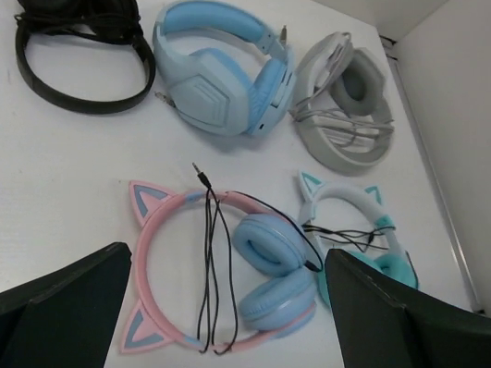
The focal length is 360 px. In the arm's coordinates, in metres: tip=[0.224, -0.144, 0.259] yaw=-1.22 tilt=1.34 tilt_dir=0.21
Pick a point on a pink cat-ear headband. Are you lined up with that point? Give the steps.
Pink cat-ear headband: at (141, 263)
Spot straight below the gripper: (99, 320)
Gap right in the picture ≈ 0.028 m
Gap up in the picture ≈ 0.054 m
Picture right, in the arm's axes = (cos(yaw), sin(yaw)) = (cos(-1.22), sin(-1.22)) = (0.344, -0.939)
Picture up, in the arm's axes = (-sin(yaw), cos(yaw)) = (0.939, 0.344)
Move = gap right × picture right + gap up × picture up = 0.028 × (0.344, -0.939) + 0.054 × (0.939, 0.344) = (0.060, -0.008) m
Target = tip + move = (0.224, -0.144) + (0.060, -0.008) = (0.284, -0.152) m
Distance to move = √(0.060² + (-0.008)²) = 0.061 m
Lined up (within 0.02 m)? 0.061 ≥ 0.02, so no
